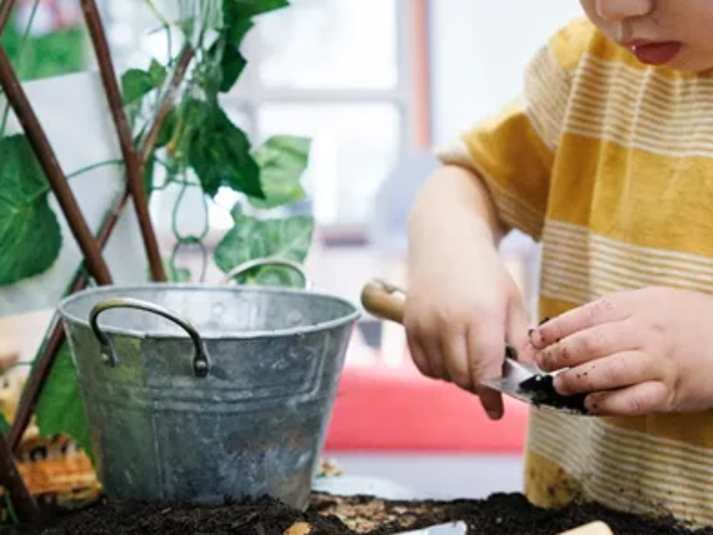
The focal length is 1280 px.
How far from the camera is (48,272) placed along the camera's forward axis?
35.1 inches

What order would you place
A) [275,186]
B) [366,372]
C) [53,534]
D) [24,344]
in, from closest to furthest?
[53,534]
[275,186]
[24,344]
[366,372]

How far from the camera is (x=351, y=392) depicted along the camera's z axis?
1.60m

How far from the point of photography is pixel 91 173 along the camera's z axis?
0.92m

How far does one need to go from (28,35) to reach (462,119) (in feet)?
11.2

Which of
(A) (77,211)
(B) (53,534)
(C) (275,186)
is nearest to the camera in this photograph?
(B) (53,534)

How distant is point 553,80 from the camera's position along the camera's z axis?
99 centimetres

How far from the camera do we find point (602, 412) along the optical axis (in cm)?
70

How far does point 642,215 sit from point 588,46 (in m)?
0.15

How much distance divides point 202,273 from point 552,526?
15.4 inches

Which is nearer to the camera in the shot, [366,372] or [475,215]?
[475,215]

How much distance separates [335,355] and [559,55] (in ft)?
1.18

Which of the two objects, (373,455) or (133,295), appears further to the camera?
(373,455)

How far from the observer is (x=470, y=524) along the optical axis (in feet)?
2.41

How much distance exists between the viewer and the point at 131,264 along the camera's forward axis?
3.10 ft

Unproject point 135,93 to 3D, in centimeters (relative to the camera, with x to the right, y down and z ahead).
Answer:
(-16, -13, 93)

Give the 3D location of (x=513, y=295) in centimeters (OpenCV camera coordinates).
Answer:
(10, 2, 85)

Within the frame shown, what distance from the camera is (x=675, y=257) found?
86 cm

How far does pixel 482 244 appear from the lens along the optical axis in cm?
89

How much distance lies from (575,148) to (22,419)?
0.45 metres

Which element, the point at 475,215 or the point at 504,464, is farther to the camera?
the point at 504,464

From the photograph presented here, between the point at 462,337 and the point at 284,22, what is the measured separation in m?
3.47

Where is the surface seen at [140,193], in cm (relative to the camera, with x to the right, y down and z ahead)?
(-16, -5, 93)
